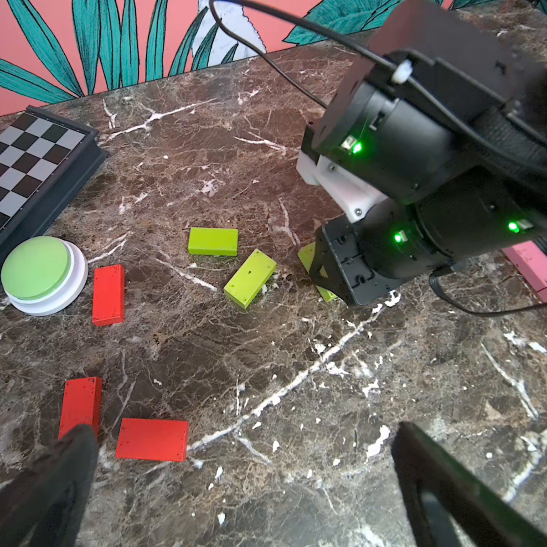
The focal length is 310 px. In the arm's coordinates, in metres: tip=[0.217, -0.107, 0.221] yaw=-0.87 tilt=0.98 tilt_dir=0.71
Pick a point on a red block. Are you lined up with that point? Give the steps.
Red block: at (151, 439)
Going straight down, the gripper lands at: (246, 445)
Gap right in the image ~ -0.083 m
Gap up in the image ~ 0.005 m
Image right, in the arm's axes = (cos(yaw), sin(yaw)) = (cos(-0.87), sin(-0.87)) = (0.645, -0.764)
Image up, in the arm's axes = (-sin(yaw), cos(yaw)) = (0.764, 0.645)
Move = gap right * image right + gap up * image up = -0.083 * (0.645, -0.764) + 0.005 * (0.764, 0.645) = (-0.050, 0.067) m
Target = tip + move = (0.217, -0.107) + (-0.050, 0.067) = (0.167, -0.040) m
Distance to move = sqrt((-0.050)**2 + 0.067**2) = 0.084 m
Lined up (within 0.02 m)? 0.084 >= 0.02, so no
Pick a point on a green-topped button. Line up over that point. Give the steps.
Green-topped button: at (35, 268)
Going straight down, the gripper lands at: (246, 445)
Gap right in the image ~ -0.223 m
Gap up in the image ~ 0.156 m
Image right, in the arm's axes = (cos(yaw), sin(yaw)) = (cos(-0.87), sin(-0.87)) = (0.645, -0.764)
Image up, in the arm's axes = (-sin(yaw), cos(yaw)) = (0.764, 0.645)
Move = gap right * image right + gap up * image up = -0.223 * (0.645, -0.764) + 0.156 * (0.764, 0.645) = (-0.025, 0.271) m
Target = tip + move = (0.217, -0.107) + (-0.025, 0.271) = (0.192, 0.164) m
Distance to move = sqrt((-0.025)**2 + 0.271**2) = 0.272 m
Lined up before moving (within 0.02 m)? 0.272 >= 0.02, so no
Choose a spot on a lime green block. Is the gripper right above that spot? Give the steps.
Lime green block: at (255, 272)
Going straight down, the gripper lands at: (246, 445)
Gap right in the image ~ 0.012 m
Gap up in the image ~ 0.159 m
Image right, in the arm's axes = (cos(yaw), sin(yaw)) = (cos(-0.87), sin(-0.87)) = (0.645, -0.764)
Image up, in the arm's axes = (-sin(yaw), cos(yaw)) = (0.764, 0.645)
Move = gap right * image right + gap up * image up = 0.012 * (0.645, -0.764) + 0.159 * (0.764, 0.645) = (0.129, 0.093) m
Target = tip + move = (0.217, -0.107) + (0.129, 0.093) = (0.346, -0.014) m
Distance to move = sqrt(0.129**2 + 0.093**2) = 0.159 m
Lined up (within 0.02 m)? 0.159 >= 0.02, so no
